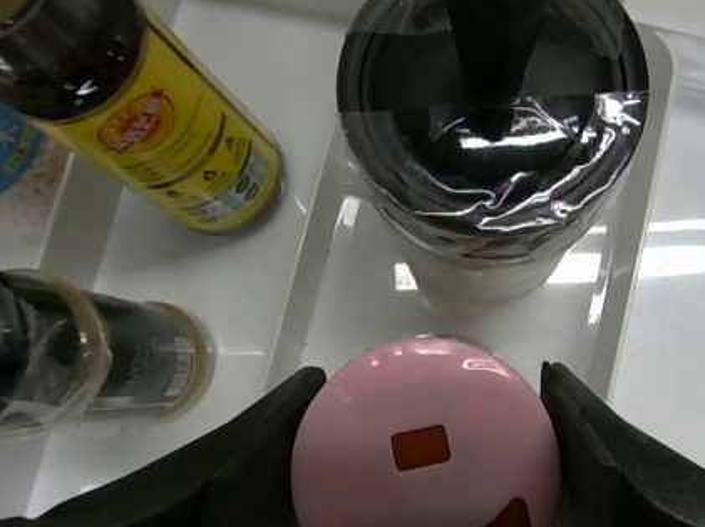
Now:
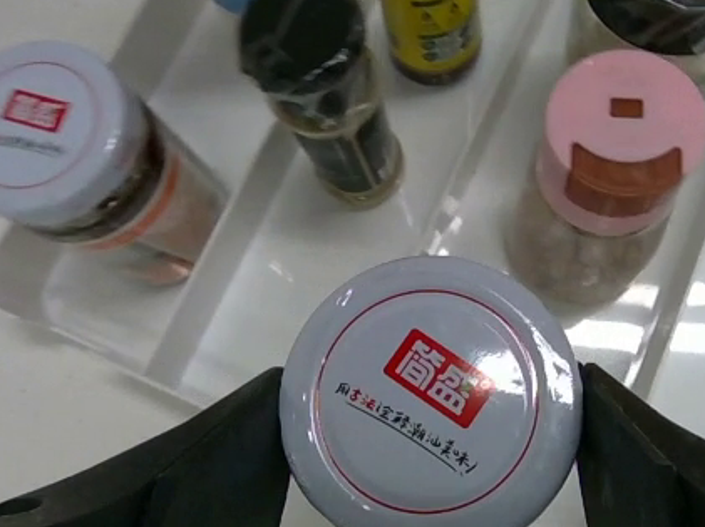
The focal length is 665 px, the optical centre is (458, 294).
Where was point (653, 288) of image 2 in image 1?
hidden
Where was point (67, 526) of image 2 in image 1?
on the gripper
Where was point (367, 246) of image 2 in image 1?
hidden
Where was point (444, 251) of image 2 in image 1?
hidden
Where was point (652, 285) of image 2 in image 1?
hidden
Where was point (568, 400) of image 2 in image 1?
moved
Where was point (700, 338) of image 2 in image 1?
hidden
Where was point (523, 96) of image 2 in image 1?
[353, 227]
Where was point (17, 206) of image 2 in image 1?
out of view
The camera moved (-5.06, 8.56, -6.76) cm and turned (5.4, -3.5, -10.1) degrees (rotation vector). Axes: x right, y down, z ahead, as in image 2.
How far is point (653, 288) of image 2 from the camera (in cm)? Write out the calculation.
In image 1: hidden, so can't triangulate
Depth ≈ 28.5 cm
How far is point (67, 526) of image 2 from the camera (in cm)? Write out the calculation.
In image 1: it moves with the camera, so can't triangulate
Depth ≈ 6.4 cm
